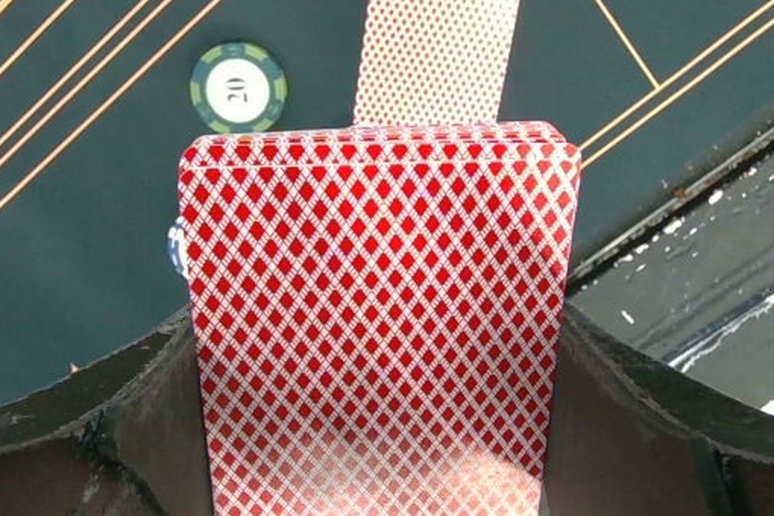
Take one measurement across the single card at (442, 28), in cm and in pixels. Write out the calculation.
True size: about 6.2 cm
Endpoints: (367, 19), (511, 38)
Size in pixels = sqrt((511 - 367)^2 + (38 - 19)^2) = 145 px
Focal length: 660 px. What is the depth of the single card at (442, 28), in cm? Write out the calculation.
Distance = focal length * true size / size in pixels = 660 * 6.2 / 145 = 28.2 cm
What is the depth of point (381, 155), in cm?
10.1
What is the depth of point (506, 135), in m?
0.107
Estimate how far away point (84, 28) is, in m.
0.278
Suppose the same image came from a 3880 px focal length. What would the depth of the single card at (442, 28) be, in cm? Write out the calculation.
Distance = focal length * true size / size in pixels = 3880 * 6.2 / 145 = 165.9 cm
